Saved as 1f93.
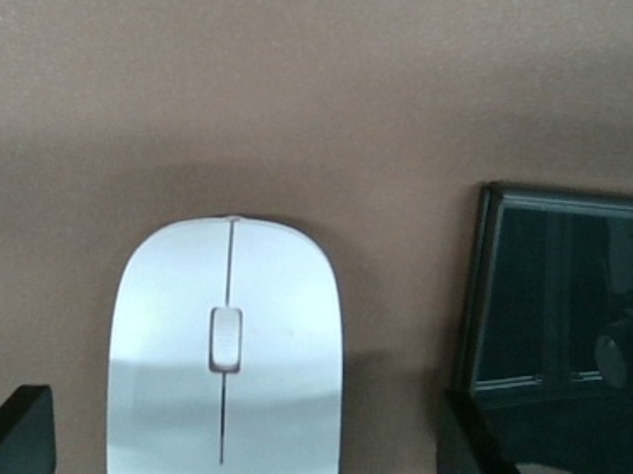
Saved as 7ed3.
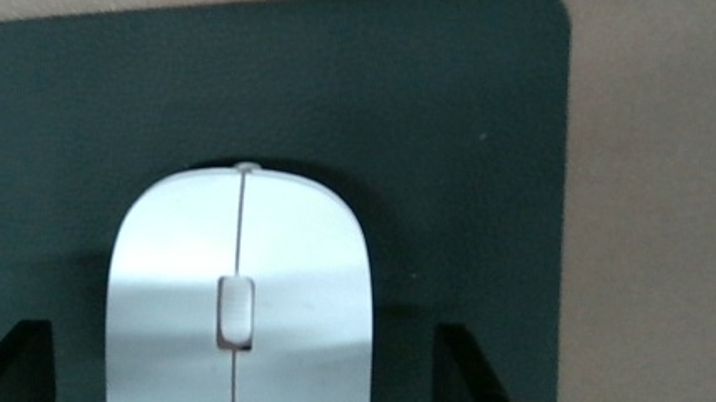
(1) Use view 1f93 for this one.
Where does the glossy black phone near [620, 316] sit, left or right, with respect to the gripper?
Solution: right
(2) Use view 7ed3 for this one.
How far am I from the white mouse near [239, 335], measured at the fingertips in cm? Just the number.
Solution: 3.6
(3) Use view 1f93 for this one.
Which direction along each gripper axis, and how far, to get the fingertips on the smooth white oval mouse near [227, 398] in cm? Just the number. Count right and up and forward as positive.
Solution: -0.4, +1.2, -1.1
